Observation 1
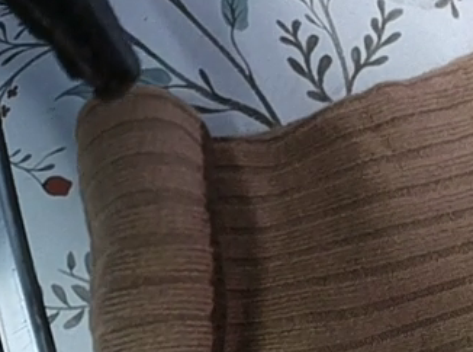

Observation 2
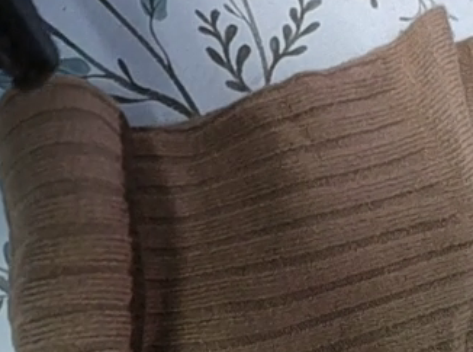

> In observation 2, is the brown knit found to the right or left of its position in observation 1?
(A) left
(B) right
A
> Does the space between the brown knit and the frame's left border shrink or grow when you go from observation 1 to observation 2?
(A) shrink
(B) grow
A
